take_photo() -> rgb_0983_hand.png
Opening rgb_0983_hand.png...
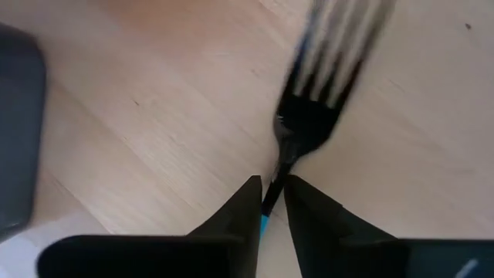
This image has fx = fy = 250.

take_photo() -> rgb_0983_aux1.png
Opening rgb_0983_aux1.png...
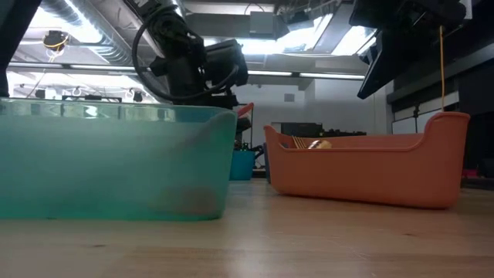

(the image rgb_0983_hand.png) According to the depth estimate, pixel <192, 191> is 12.1 cm from the camera.
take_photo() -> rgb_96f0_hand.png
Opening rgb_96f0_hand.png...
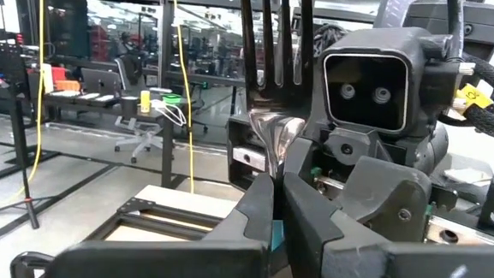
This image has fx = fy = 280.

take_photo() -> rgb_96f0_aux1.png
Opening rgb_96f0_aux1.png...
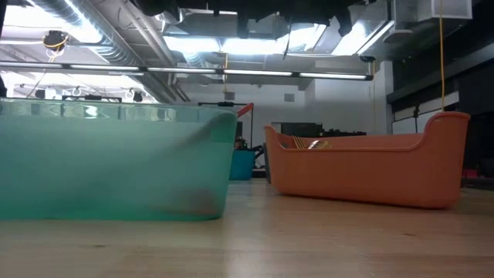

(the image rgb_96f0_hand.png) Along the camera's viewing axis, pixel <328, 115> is 16.1 cm out.
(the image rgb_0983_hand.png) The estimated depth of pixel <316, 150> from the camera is 10.5 cm.
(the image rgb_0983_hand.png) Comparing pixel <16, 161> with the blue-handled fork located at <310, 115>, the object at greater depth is pixel <16, 161>.
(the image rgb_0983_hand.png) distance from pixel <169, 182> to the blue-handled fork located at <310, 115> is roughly 7.4 cm
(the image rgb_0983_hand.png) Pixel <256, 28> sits 10.5 cm from the camera.
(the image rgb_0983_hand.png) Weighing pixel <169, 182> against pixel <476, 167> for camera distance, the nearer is pixel <476, 167>.
